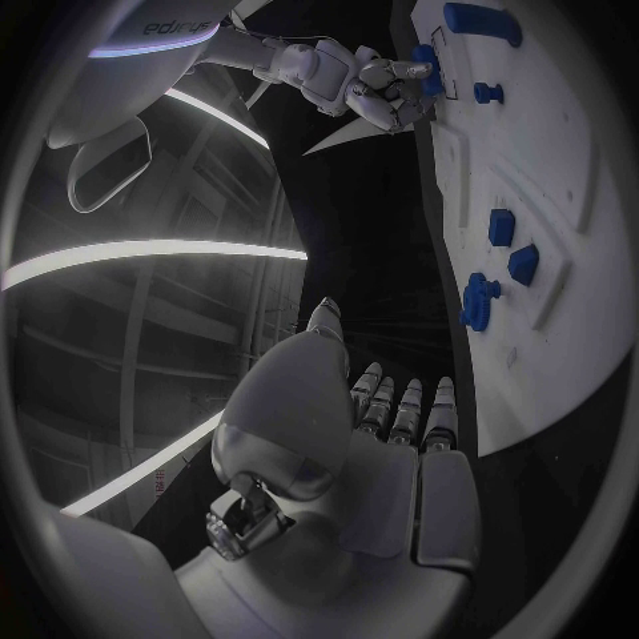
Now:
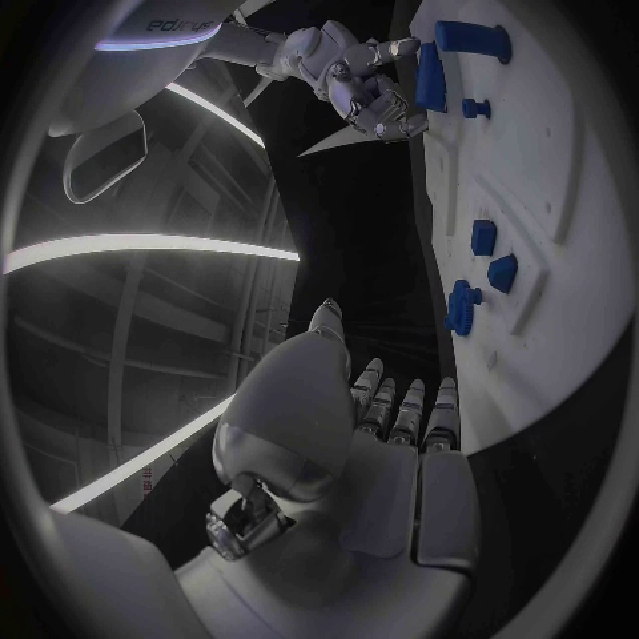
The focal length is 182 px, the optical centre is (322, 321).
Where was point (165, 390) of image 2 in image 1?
[177, 393]
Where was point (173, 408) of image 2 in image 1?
[185, 410]
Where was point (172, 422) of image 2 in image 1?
[184, 424]
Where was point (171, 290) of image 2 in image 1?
[180, 294]
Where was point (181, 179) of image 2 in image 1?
[187, 184]
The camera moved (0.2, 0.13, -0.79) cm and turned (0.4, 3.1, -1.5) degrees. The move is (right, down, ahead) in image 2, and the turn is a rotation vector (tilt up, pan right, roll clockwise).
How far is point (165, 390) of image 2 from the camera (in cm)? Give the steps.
In image 1: (177, 393)
Lens distortion: too large to triangulate
Depth ≈ 179.4 cm
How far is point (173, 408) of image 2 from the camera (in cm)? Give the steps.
In image 1: (185, 410)
Lens distortion: too large to triangulate
Depth ≈ 188.6 cm
